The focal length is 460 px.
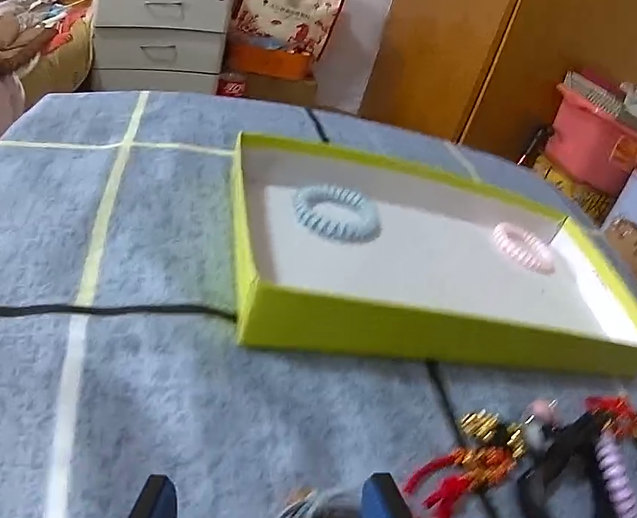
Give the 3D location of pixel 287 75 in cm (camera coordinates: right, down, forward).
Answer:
(-9.6, -67.5, 157.2)

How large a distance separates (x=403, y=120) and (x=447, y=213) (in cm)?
123.5

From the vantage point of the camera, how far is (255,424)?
0.15m

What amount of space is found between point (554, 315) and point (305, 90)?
1.51 m

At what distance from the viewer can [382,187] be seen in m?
0.32

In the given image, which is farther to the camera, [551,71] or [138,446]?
[551,71]

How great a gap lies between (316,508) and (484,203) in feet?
0.90

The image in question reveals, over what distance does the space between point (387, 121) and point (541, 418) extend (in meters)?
1.53

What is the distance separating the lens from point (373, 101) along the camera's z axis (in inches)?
68.75

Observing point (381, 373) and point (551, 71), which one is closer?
point (381, 373)

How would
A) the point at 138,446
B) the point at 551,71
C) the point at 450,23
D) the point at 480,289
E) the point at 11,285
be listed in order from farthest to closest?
the point at 450,23
the point at 551,71
the point at 480,289
the point at 11,285
the point at 138,446

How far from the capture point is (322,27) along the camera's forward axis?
1530mm

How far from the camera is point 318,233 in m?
0.26

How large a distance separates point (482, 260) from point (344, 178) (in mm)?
107

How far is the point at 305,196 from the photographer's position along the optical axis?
0.930 feet

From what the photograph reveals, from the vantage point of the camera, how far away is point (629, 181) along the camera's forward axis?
3.175ft

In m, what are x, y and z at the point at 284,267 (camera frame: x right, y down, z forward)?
(-0.017, 0.004, 0.229)

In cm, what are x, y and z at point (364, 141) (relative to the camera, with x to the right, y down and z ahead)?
(4.3, -11.0, 41.0)

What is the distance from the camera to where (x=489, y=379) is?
0.21m

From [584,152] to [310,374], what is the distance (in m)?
1.14

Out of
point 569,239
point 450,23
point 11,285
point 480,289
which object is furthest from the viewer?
point 450,23

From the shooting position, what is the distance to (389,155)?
39.8 cm

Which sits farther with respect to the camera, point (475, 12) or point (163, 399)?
point (475, 12)
